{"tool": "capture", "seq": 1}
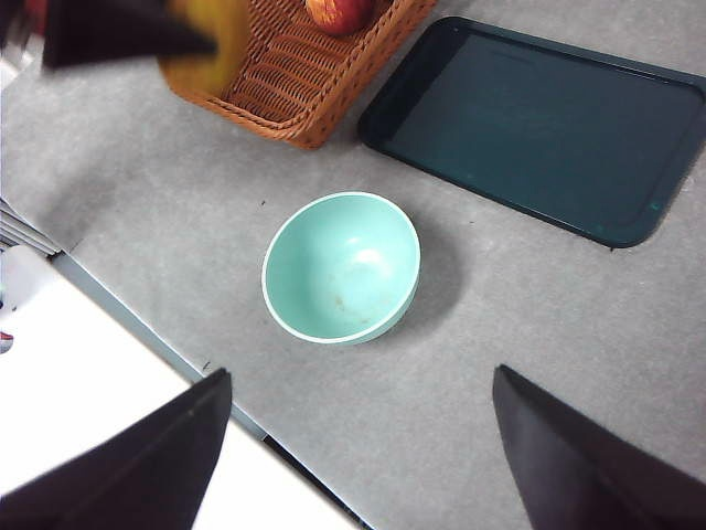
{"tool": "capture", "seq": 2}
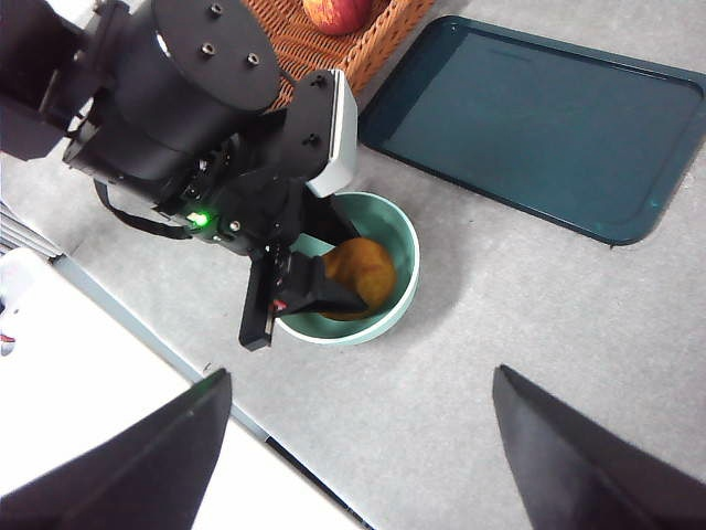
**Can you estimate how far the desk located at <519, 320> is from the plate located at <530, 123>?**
174 mm.

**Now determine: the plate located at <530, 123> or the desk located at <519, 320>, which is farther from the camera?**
The plate.

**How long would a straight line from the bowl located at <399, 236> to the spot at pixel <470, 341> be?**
94 mm.

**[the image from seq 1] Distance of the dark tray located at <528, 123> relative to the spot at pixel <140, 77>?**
468 mm.

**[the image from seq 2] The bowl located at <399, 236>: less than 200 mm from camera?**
No.

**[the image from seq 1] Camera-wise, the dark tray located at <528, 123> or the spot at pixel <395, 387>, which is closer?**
The spot at pixel <395, 387>.

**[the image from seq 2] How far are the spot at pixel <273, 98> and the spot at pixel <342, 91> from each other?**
41 mm.

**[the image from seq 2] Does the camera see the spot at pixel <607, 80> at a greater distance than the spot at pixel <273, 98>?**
Yes.

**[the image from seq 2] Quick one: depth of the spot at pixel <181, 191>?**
249 mm.

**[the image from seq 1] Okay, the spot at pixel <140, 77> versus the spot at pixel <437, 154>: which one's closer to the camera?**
The spot at pixel <437, 154>.

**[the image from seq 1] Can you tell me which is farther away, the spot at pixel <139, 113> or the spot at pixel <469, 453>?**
The spot at pixel <139, 113>.

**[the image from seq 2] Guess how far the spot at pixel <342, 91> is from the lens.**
249 mm.

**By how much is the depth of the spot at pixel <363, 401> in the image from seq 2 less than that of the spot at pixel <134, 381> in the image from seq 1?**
64 mm.

